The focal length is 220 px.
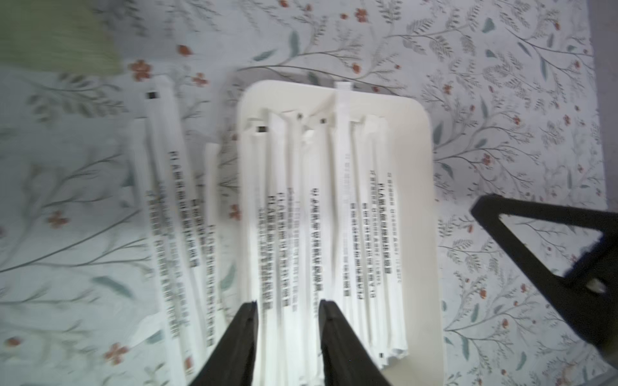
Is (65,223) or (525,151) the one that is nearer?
(65,223)

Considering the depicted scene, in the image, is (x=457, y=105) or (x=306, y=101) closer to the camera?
(x=306, y=101)

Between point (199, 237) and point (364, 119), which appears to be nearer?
point (199, 237)

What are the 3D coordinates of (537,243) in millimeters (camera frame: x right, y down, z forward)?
(351, 71, 310)

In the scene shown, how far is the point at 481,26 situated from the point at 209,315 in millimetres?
461

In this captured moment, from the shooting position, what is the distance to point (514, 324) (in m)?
0.29

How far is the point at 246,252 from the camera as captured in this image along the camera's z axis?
0.18 meters

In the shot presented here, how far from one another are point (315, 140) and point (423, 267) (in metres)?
0.16

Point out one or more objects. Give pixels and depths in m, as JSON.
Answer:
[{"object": "storage box", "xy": [425, 167], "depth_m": 0.207}]

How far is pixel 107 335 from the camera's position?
0.517ft

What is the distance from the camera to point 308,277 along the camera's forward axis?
7.57 inches

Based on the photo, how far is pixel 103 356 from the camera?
0.16 metres

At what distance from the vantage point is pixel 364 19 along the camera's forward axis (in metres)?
0.23

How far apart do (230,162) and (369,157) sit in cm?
13.8

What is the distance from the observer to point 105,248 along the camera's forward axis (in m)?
0.16

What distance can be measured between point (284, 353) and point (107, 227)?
0.17 meters

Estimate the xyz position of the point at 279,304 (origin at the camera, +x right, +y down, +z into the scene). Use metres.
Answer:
(-0.012, 0.089, 0.181)

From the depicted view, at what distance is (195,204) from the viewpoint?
0.593ft
